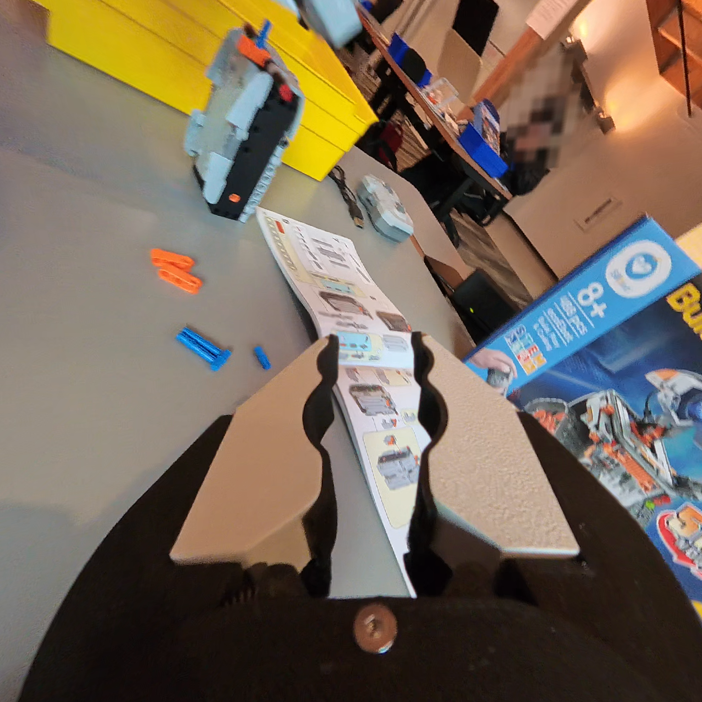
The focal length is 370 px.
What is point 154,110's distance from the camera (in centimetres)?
35.6

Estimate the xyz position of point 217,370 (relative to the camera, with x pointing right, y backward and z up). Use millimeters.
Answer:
(-78, -225, -13)

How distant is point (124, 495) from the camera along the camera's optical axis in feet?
0.527

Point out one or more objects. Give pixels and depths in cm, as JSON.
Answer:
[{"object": "instruction booklet", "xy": [322, 263], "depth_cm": 37.2}]

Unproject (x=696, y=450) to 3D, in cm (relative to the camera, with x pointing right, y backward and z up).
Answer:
(25.8, -25.1, -7.5)

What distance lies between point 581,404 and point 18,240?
0.404 m

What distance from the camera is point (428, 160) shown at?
2.793 m

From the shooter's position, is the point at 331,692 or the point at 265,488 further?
the point at 265,488

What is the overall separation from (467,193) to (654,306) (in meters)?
2.894

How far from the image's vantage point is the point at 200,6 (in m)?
0.318

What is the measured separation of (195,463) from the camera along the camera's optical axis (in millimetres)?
82

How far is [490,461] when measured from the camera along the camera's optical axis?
0.077 metres

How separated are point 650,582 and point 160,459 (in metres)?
0.184

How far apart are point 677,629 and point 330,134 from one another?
1.616 ft

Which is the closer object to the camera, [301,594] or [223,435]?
[301,594]

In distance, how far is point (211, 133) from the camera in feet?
0.965

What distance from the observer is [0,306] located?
0.590 ft
